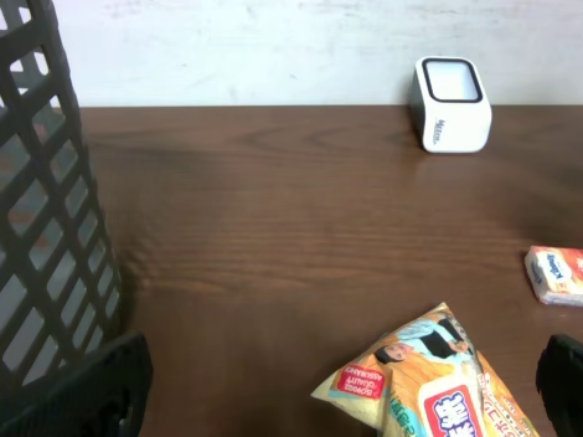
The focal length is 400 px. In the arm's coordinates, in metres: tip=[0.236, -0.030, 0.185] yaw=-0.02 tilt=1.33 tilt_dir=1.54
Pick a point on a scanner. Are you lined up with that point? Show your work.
Scanner: pixel (454, 104)
Spot straight below the gripper: below the image
Offset right in the image: about 0.142 m
Offset up in the image: about 0.408 m
Image right, in the arm's axes = (cos(yaw), sin(yaw)) = (cos(-0.02), sin(-0.02)) = (1.000, -0.020)
Image up, in the arm's axes = (-sin(yaw), cos(yaw)) = (0.020, 1.000)
Move = offset right * image right + offset up * image up = 0.142 * (1.000, -0.020) + 0.408 * (0.020, 1.000) = (0.150, 0.405) m
Goal = tip + move = (0.236, -0.030) + (0.150, 0.405) = (0.386, 0.375) m
Length of the move = sqrt(0.150^2 + 0.405^2) = 0.432 m
Lined up (within 0.02 m)? 0.432 >= 0.02, so no
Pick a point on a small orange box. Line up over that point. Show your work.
Small orange box: pixel (577, 276)
Spot straight below the gripper: below the image
Offset right in the image: about 0.217 m
Offset up in the image: about 0.185 m
Image right, in the arm's axes = (cos(yaw), sin(yaw)) = (cos(-0.02), sin(-0.02)) = (1.000, -0.020)
Image up, in the arm's axes = (-sin(yaw), cos(yaw)) = (0.020, 1.000)
Move = offset right * image right + offset up * image up = 0.217 * (1.000, -0.020) + 0.185 * (0.020, 1.000) = (0.221, 0.181) m
Goal = tip + move = (0.236, -0.030) + (0.221, 0.181) = (0.457, 0.151) m
Length of the move = sqrt(0.221^2 + 0.181^2) = 0.286 m
Lined up before the move (within 0.02 m)? 0.286 >= 0.02, so no
